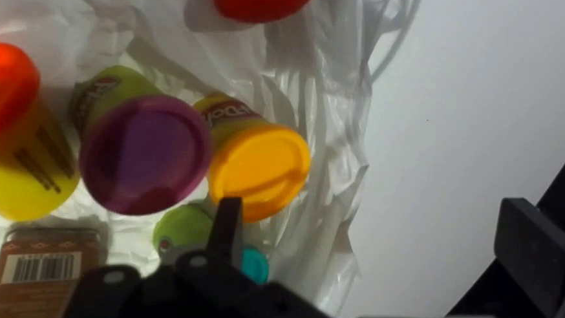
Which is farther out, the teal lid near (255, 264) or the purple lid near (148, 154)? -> the teal lid
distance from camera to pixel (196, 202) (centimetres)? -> 26.6 cm
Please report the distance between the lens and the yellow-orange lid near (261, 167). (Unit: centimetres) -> 21.0 cm
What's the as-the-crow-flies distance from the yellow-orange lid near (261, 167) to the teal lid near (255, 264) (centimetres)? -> 7.0 cm
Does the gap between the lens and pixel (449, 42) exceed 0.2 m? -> yes
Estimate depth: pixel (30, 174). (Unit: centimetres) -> 17.0 cm
